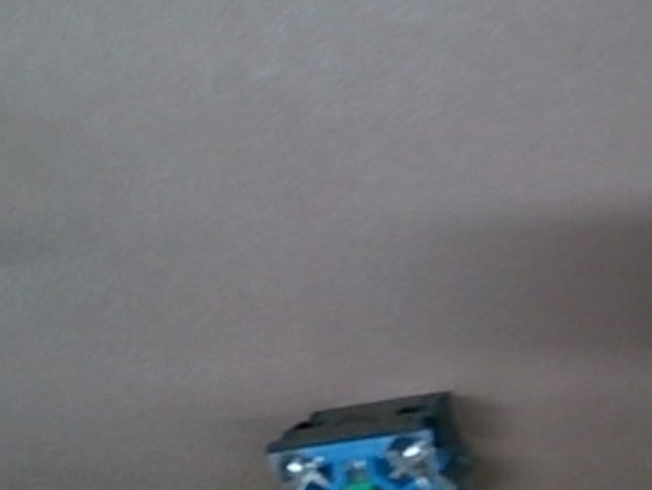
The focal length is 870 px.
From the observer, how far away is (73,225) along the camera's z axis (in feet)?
0.692

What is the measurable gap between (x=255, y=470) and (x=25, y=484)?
61 millimetres

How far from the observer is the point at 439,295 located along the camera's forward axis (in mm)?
187

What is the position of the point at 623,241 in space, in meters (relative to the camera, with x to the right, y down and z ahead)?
(0.061, -0.001, 0.174)

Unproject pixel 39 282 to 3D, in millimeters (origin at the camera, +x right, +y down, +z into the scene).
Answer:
(-67, 9, 215)

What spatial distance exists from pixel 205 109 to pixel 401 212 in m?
0.049

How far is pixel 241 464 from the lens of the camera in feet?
0.674

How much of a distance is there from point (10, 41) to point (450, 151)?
0.105m

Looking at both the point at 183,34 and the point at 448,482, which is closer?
the point at 448,482

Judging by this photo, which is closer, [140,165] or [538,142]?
[538,142]

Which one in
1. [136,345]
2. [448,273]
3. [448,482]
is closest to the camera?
[448,482]

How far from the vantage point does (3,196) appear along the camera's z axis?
21.6 cm

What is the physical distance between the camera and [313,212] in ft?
0.633

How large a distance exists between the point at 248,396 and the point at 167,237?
1.61 inches

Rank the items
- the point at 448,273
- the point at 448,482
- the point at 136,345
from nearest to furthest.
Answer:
the point at 448,482 < the point at 448,273 < the point at 136,345

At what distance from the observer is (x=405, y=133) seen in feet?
0.607

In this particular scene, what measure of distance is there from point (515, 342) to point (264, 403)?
2.36 inches

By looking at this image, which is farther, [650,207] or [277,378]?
[277,378]

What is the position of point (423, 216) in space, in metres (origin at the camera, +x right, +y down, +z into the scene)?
(0.021, -0.006, 0.186)

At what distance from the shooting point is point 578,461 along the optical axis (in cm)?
18.1

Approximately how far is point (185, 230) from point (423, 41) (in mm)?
68

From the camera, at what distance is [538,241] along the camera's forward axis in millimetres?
179

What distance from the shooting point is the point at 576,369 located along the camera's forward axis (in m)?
0.179
